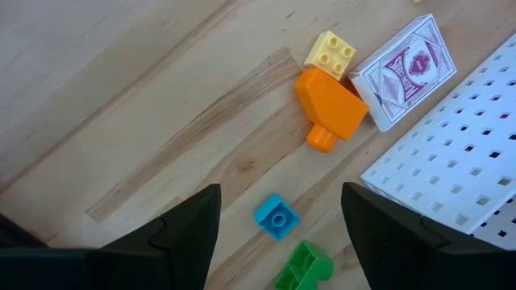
Determine the physical width of the yellow block located at [330, 52]. In metres, please.
0.035 metres
Farther one, the green block located at [305, 264] or the orange block located at [330, 109]?
The green block
Compare the white perforated tray located at [451, 168] with the playing-card pack located at [403, 68]: which one is closer to the camera?
The white perforated tray
How wide is the small blue block located at [276, 217] where the fingers would close on it in metres?
0.038 metres
If I'm looking through this camera, how far away is the yellow block located at [330, 52] in metres?
0.227 metres
